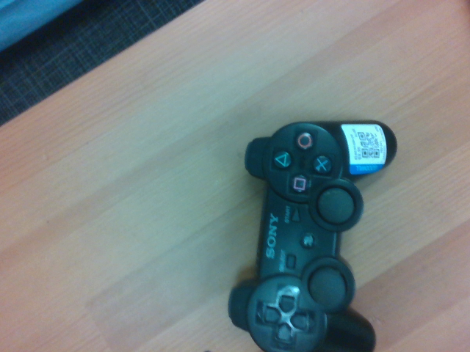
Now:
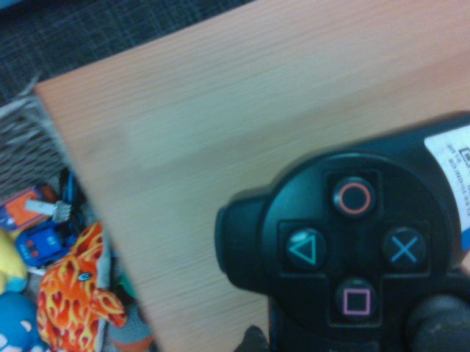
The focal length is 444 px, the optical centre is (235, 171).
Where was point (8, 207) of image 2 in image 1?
out of view
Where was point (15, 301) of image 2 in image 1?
out of view
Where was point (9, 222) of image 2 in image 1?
out of view
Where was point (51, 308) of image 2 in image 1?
out of view
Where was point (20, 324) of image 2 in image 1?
out of view
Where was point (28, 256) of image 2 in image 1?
out of view
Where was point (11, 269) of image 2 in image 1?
out of view
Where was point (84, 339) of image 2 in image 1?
out of view
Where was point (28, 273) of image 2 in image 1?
out of view
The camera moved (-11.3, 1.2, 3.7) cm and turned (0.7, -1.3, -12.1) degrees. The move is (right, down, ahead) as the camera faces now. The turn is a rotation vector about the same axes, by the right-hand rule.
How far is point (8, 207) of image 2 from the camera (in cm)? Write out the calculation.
Match in image 1: out of view, so can't triangulate
Depth by eye ~ 62.5 cm
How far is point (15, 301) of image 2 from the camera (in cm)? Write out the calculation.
Match in image 1: out of view, so can't triangulate
Depth by eye ~ 60.5 cm
